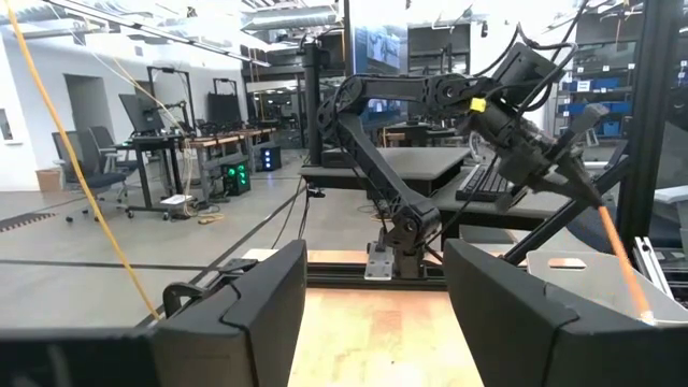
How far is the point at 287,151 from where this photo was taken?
5807 millimetres

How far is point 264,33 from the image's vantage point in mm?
5244

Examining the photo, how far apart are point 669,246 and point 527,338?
1844 millimetres

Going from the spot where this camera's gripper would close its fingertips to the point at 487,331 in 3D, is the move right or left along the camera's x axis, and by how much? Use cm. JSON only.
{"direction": "right", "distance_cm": 2.3}

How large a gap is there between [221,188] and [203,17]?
2.491m

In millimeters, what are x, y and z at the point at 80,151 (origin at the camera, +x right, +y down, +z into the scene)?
(-3294, -562, 4251)

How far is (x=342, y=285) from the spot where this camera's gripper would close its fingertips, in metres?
0.571

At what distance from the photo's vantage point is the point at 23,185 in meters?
4.960

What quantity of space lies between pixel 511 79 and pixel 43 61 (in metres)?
6.265

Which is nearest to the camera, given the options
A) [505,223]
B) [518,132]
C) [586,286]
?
[518,132]

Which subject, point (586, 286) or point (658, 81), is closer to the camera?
point (658, 81)

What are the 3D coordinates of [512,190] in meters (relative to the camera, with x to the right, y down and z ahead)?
(0.233, -0.008, 0.488)

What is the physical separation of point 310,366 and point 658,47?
66.6 centimetres

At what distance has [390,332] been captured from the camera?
0.522m

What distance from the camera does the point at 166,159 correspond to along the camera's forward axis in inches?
170.68

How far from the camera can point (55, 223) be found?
13.546 ft

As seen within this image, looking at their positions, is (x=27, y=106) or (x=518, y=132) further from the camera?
(x=27, y=106)

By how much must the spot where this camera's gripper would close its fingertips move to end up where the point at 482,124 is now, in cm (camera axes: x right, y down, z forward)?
(18.4, -12.3, 38.9)

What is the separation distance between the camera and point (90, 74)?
4831 millimetres

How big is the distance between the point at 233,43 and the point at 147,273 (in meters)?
3.792

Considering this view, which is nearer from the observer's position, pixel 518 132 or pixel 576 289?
pixel 518 132

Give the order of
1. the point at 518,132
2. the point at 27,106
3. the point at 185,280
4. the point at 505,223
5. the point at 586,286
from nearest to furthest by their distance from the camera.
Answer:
the point at 518,132 < the point at 586,286 < the point at 505,223 < the point at 185,280 < the point at 27,106

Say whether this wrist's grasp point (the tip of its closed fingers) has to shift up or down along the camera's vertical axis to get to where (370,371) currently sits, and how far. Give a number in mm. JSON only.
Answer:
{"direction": "down", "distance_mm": 207}

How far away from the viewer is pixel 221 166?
4.781 meters

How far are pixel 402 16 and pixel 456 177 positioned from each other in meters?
0.756

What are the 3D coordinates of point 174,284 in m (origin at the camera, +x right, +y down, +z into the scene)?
(-0.311, 0.159, 0.626)

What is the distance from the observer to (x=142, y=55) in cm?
493.8
